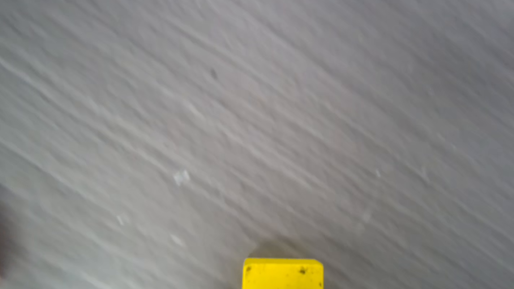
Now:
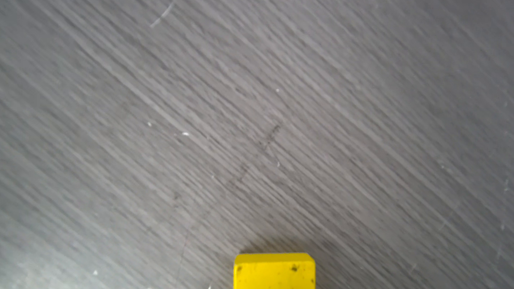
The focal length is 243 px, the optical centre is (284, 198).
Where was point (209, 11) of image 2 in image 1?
[396, 207]
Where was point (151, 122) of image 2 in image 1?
out of view
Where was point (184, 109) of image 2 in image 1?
out of view
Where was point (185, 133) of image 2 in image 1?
out of view
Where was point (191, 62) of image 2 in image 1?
[389, 256]
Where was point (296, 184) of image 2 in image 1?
out of view
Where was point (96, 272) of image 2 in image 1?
out of view
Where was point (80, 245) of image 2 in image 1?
out of view
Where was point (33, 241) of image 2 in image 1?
out of view
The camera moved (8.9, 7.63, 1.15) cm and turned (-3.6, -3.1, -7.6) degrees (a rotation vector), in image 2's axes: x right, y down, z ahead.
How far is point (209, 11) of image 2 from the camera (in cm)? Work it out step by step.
In image 1: (396, 207)
Lens distortion: small, but non-square pixels can throw off triangulation
Estimated depth ≈ 10.0 cm
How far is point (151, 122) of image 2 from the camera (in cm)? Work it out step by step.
In image 1: out of view, so can't triangulate
Estimated depth ≈ 9.7 cm
